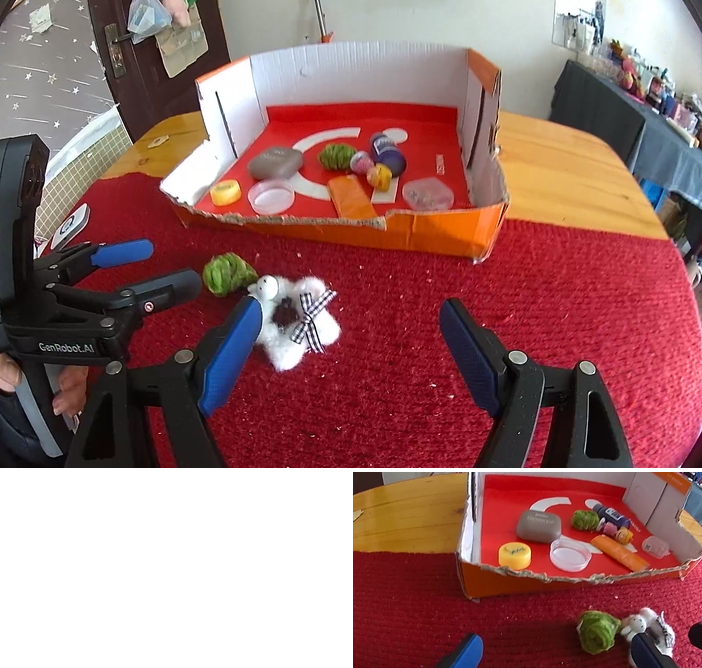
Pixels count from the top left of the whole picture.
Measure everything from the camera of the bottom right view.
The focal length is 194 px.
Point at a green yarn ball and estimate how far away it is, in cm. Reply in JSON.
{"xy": [597, 632], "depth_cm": 13.0}
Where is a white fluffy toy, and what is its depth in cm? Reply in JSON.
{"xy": [648, 627], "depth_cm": 15.8}
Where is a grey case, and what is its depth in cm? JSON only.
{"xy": [539, 526], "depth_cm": 20.1}
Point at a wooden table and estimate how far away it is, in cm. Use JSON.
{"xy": [398, 520], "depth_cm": 20.2}
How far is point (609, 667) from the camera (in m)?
0.141
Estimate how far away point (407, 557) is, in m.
0.163
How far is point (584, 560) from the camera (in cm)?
19.7
